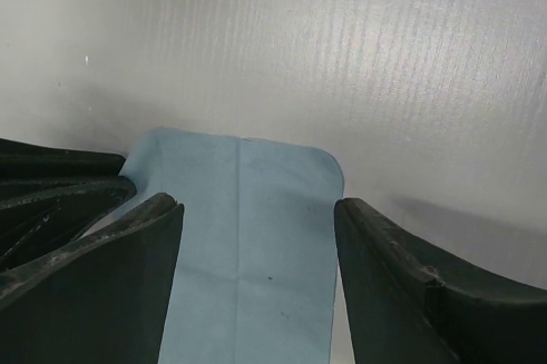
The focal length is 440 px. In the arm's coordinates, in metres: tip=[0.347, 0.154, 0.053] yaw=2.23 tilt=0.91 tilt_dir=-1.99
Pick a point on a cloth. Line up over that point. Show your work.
Cloth: at (256, 256)
Spot straight below the gripper: (313, 185)
Gap right in the picture ≈ -0.028 m
Gap up in the picture ≈ -0.036 m
Picture right, in the arm's axes = (cos(yaw), sin(yaw)) = (cos(2.23), sin(2.23)) = (-0.612, 0.790)
Picture up, in the arm's axes = (-sin(yaw), cos(yaw)) = (-0.790, -0.612)
Move = gap right × picture right + gap up × picture up = -0.028 × (-0.612, 0.790) + (-0.036) × (-0.790, -0.612) = (0.046, 0.000) m
Target = tip + move = (0.347, 0.154) + (0.046, 0.000) = (0.393, 0.154) m
Length of the move = √(0.046² + 0.000²) = 0.046 m
Lined up before moving (within 0.02 m)? 0.046 ≥ 0.02, so no
